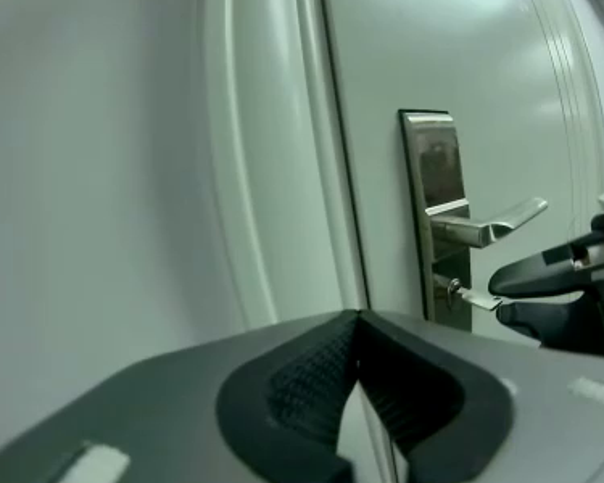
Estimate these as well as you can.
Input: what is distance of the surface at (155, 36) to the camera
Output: 5.5 inches
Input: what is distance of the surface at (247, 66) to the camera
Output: 5.8 inches
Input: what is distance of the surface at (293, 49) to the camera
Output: 6.2 inches
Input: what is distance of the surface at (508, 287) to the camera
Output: 6.3 inches
